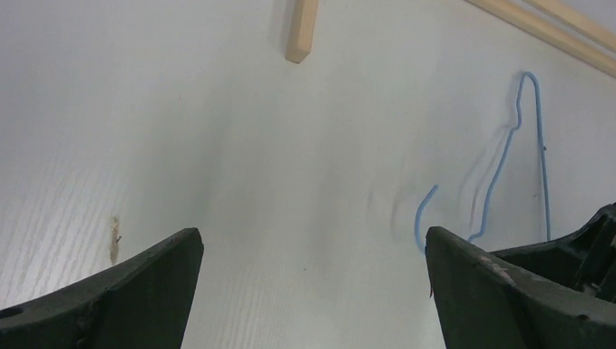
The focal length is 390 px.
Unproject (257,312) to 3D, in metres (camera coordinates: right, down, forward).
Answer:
(-0.037, 0.101, 0.284)

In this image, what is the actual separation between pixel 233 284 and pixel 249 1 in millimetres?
219

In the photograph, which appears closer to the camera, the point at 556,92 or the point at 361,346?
the point at 361,346

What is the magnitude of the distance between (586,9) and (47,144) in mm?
618

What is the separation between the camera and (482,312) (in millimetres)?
97

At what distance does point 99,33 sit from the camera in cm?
26.7

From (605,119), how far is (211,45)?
49.5 cm

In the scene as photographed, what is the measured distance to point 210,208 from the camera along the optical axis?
28.1 cm

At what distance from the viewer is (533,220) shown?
0.41 meters

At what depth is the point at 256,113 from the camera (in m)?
0.30

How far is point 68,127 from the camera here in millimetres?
252

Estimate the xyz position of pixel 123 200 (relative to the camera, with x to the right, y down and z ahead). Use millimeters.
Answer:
(-121, 17, 259)

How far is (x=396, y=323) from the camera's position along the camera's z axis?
1.084 ft

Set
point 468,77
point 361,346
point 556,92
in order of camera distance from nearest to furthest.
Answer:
point 361,346 < point 468,77 < point 556,92

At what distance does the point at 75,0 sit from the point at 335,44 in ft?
0.63

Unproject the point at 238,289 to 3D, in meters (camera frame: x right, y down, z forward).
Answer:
(-0.050, 0.083, 0.281)

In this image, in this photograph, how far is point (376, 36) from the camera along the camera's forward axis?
36.1 cm

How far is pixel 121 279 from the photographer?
9.3 cm

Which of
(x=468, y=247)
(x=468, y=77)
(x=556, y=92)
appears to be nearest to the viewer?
(x=468, y=247)

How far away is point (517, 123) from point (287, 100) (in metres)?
0.27

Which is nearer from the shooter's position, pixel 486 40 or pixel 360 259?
pixel 360 259

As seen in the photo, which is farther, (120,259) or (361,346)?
(361,346)

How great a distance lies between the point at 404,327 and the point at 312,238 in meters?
0.12
